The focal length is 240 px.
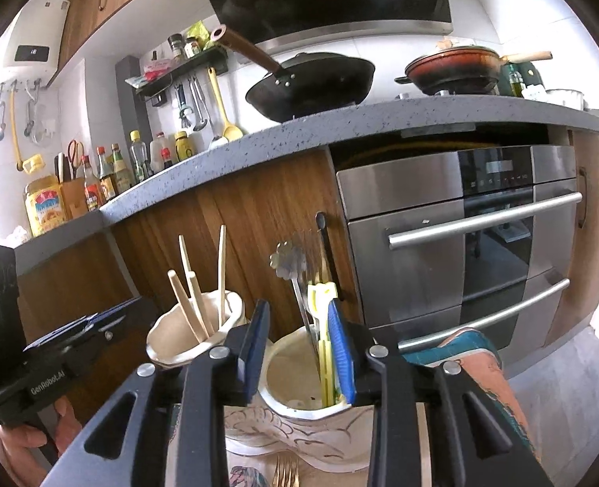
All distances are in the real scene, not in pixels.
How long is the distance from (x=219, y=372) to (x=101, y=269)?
1.603 feet

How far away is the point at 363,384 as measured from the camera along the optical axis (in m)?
0.07

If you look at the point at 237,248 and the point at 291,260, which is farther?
the point at 237,248

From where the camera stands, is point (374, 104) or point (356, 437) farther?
point (374, 104)

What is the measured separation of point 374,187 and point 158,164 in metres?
0.77

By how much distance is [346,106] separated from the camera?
0.52m

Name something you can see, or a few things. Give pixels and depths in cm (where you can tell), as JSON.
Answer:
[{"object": "cups", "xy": [299, 384], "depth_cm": 16.3}, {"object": "loose fork", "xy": [284, 479]}]

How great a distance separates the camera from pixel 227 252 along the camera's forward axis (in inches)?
15.63

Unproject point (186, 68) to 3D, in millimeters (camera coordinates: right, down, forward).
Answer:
(-433, -682, 687)

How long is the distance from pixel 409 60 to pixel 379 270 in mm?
868

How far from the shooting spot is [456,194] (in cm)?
32.1

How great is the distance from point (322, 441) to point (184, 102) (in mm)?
1042

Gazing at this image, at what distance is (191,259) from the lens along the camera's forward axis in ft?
1.34

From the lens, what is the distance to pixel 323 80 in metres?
0.44

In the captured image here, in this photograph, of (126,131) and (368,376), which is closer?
(368,376)

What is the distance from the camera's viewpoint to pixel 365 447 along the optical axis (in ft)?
0.40

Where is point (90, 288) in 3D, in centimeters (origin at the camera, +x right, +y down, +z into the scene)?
(-40.8, 8.6, 33.8)

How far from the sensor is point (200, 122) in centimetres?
79.6
